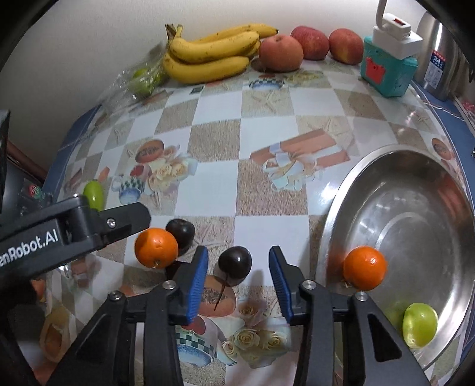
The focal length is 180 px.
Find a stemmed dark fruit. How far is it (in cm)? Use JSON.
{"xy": [182, 229], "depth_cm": 15.1}
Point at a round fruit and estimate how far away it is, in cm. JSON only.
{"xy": [365, 266], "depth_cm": 9.7}
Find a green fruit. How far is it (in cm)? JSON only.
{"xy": [93, 189], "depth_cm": 19.6}
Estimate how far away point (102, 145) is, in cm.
27.3
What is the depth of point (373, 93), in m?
0.179
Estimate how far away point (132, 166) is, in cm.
22.6
